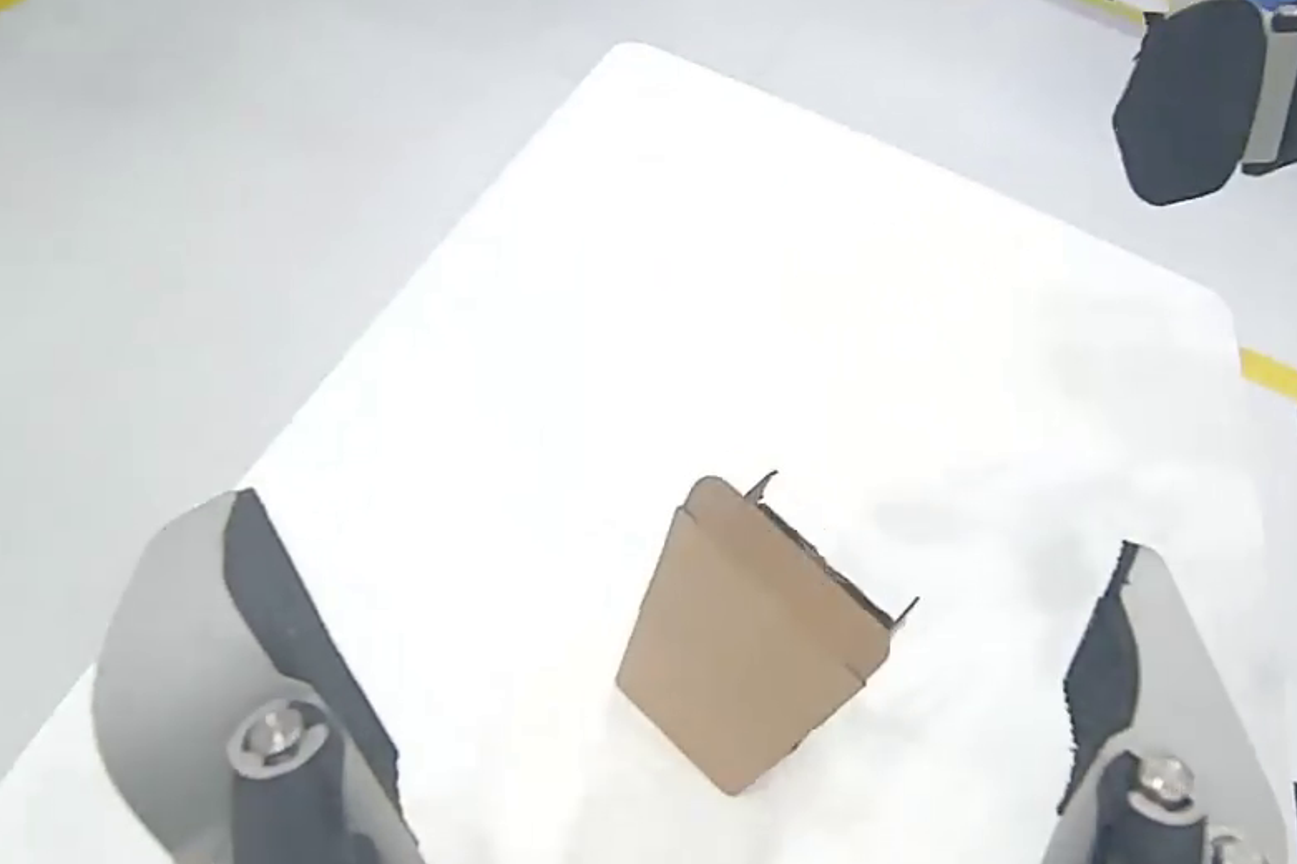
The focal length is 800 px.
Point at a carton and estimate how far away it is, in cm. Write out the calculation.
Pixel: (743, 655)
Edges: (662, 550), (821, 723)
Size in pixels = sqrt((821 - 662)**2 + (723 - 550)**2) = 235 px
True size ~ 7.9 cm
Depth = focal length * true size / size in pixels = 800 * 7.9 / 235 = 26.9 cm
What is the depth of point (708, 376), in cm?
50.2
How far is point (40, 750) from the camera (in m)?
0.307
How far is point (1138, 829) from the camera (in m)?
0.080
